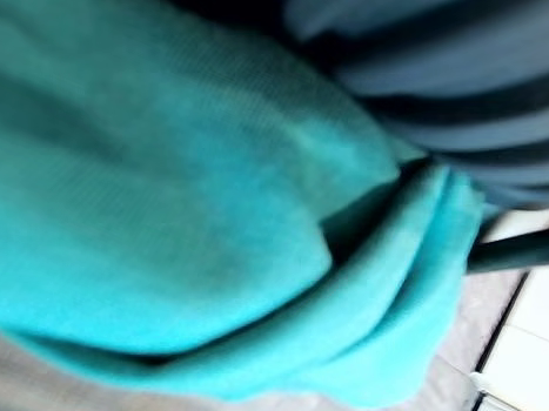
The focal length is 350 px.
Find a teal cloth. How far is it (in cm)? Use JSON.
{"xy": [138, 191], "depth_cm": 6.0}
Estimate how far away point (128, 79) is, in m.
0.06
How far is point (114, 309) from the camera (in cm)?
6.1
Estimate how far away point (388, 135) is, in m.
0.07
